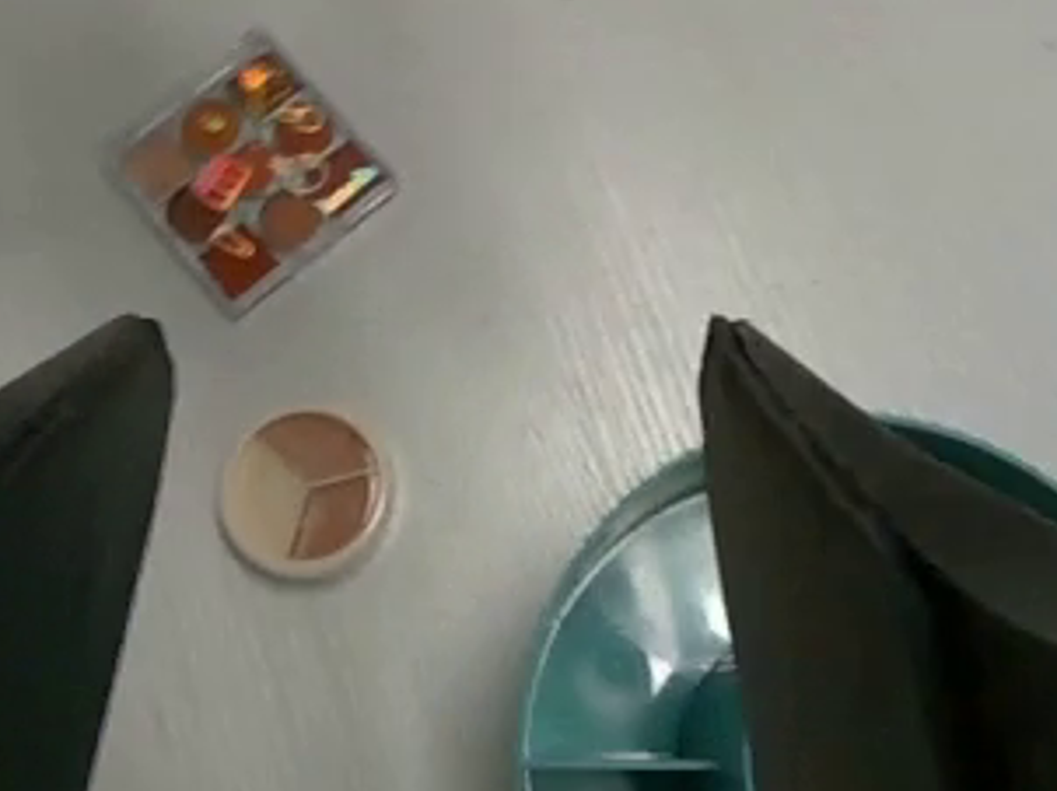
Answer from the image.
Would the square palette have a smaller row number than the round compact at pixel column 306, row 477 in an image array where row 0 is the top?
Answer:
Yes
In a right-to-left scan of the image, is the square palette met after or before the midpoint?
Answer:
After
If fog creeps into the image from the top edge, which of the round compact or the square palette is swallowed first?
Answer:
The square palette
